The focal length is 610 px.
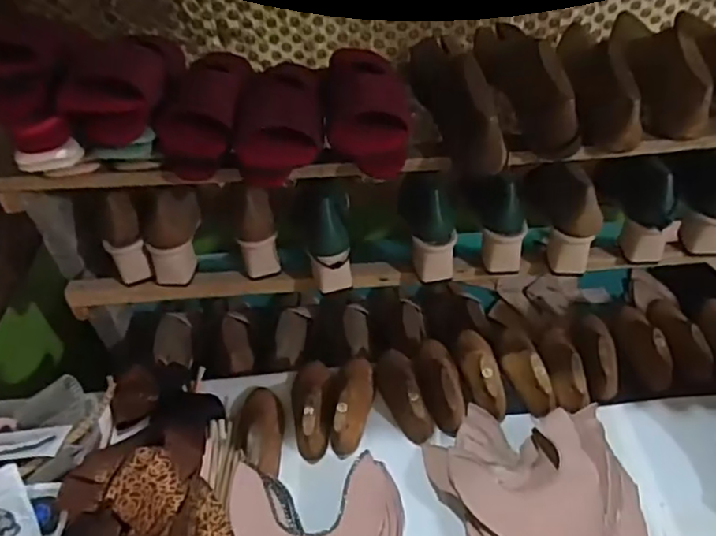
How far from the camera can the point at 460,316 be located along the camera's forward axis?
97.7 centimetres

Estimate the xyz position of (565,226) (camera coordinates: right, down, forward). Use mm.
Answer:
(263, -52, 773)

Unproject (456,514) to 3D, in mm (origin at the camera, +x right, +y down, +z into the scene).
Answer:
(112, 279, 691)

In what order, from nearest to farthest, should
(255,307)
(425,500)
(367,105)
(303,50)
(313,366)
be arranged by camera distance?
1. (367,105)
2. (425,500)
3. (313,366)
4. (303,50)
5. (255,307)

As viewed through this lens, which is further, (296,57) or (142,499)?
(296,57)

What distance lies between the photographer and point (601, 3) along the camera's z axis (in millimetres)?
919

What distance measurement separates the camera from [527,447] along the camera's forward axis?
0.729 metres

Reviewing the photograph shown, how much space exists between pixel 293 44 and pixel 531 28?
36.3 centimetres

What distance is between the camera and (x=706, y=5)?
92.9 cm

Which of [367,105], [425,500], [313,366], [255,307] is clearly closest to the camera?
[367,105]

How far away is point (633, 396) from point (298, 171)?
1.677ft

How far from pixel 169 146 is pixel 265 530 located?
42.4cm

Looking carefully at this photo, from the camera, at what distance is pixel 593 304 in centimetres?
110.4

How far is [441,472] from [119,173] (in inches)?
19.63

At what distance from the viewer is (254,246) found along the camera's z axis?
79.0cm

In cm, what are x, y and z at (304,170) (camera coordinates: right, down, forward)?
(-5.8, -10.7, 67.0)

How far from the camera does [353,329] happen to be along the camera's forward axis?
3.039 ft

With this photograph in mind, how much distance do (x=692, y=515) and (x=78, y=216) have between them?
858mm

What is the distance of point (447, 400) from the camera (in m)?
0.759

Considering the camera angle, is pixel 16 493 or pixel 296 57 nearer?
pixel 16 493

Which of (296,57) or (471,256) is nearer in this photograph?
(471,256)

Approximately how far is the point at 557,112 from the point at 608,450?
0.387 m

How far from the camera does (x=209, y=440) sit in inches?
29.68
